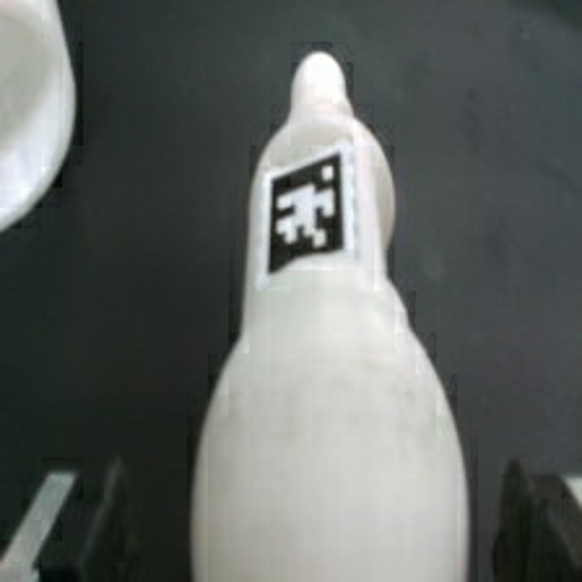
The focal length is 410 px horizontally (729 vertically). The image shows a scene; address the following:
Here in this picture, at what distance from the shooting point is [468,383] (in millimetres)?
135

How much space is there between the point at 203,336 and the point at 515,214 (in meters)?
0.117

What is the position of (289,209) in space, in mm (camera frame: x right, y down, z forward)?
(-1, -11, 104)

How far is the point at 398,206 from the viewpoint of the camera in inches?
6.11

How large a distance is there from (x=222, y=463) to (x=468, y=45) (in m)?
0.159

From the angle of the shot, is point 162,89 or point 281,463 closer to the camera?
point 281,463

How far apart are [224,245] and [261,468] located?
0.287ft

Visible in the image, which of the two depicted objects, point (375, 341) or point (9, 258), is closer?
point (375, 341)

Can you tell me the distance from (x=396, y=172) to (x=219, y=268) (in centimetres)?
7.1

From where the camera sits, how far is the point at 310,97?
12.9 centimetres

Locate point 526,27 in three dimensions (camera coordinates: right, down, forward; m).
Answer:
(0.103, -0.065, 0.184)

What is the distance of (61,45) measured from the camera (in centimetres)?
13.6

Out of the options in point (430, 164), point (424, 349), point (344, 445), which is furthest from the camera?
point (430, 164)

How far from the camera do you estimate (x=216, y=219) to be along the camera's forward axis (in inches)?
6.05

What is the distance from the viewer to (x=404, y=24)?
0.607ft

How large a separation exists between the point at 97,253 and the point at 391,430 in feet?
0.396

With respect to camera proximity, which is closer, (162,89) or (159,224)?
(159,224)

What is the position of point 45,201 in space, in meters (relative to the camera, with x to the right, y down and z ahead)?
(-0.095, -0.018, 0.156)

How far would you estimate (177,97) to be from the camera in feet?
0.565

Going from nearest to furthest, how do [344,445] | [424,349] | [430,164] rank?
[344,445] → [424,349] → [430,164]

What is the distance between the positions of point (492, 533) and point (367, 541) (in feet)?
0.247

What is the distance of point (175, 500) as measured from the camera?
124 mm

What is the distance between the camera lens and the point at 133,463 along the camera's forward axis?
127 millimetres
